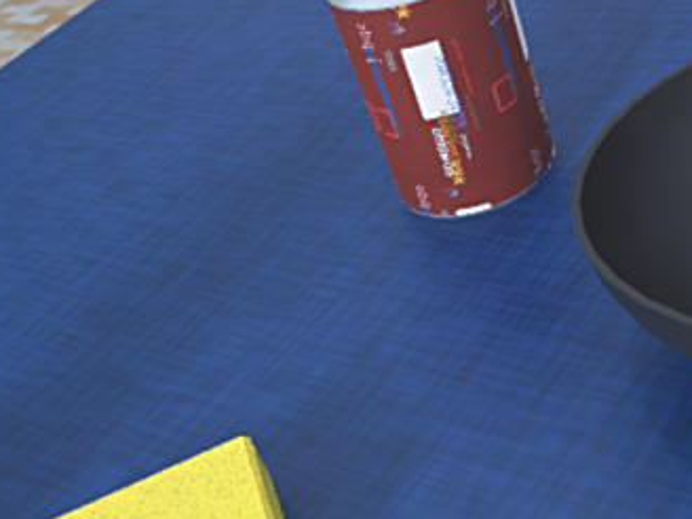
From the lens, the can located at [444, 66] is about 0.50 m away.
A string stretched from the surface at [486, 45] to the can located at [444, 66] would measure 0.02 m.
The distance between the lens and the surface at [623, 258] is 0.43 m.
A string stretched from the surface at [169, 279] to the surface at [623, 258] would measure 0.24 m.
